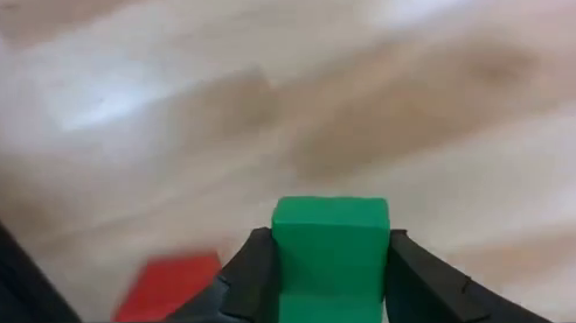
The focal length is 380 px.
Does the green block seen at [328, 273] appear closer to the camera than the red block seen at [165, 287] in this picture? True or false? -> true
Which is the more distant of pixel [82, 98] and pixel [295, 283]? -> Pixel [82, 98] sits farther back.
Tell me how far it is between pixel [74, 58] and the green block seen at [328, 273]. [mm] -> They're about 99 mm apart.
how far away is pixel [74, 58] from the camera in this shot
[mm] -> Depth: 118 mm.
